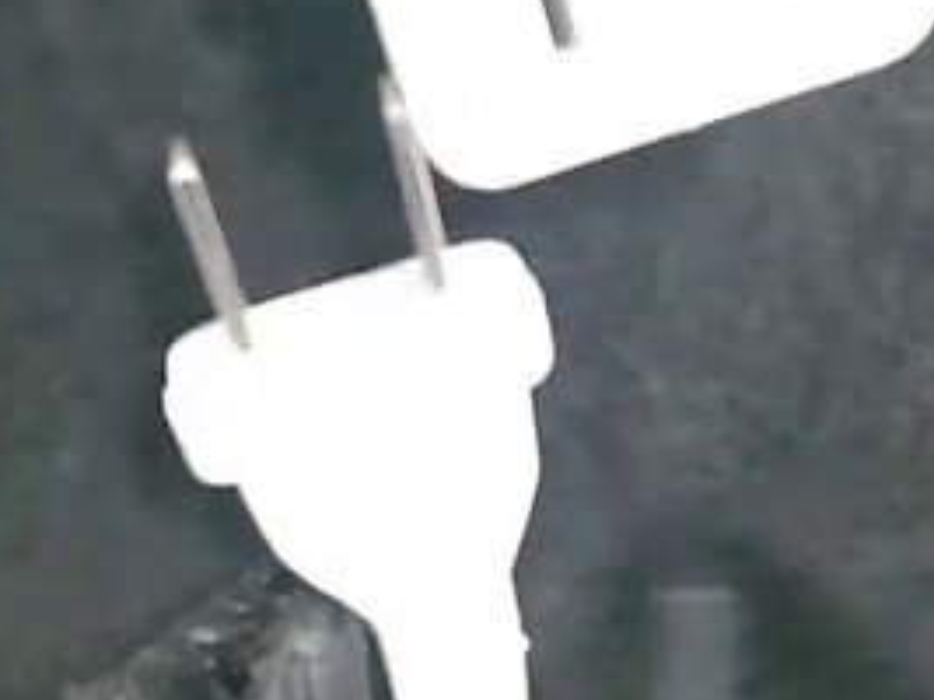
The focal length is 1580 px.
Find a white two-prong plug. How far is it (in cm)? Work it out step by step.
Location: (358, 400)
Opposite edges: (172, 428), (532, 434)
Size in the image = sqrt((532 - 172)^2 + (434 - 428)^2) = 360 px
Actual size: about 2.4 cm
Depth = focal length * actual size / size in the image = 1580 * 2.4 / 360 = 10.5 cm
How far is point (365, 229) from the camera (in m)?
0.103
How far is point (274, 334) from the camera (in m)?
0.102
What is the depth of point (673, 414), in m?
0.110
